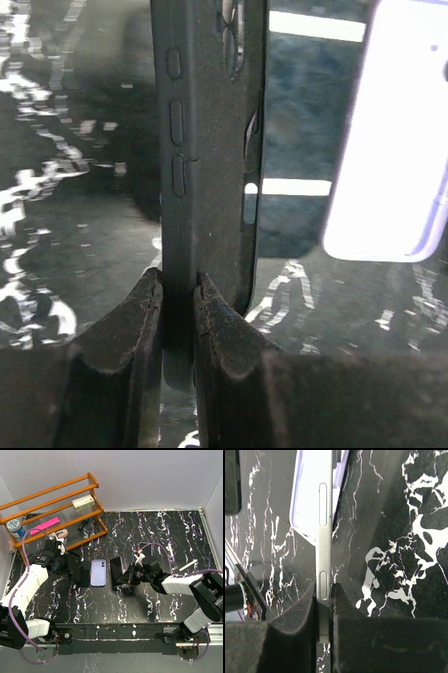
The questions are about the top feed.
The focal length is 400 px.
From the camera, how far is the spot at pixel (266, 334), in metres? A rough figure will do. That's 0.28 m.
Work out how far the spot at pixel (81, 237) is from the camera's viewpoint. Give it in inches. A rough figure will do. It's 9 in away.
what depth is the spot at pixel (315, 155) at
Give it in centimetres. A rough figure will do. Roughly 24 cm from the viewpoint.
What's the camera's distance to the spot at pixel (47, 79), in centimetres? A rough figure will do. I'd say 19 cm.
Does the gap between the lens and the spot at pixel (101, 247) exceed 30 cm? No
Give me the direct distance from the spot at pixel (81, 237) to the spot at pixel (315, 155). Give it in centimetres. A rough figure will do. My estimate is 14 cm.
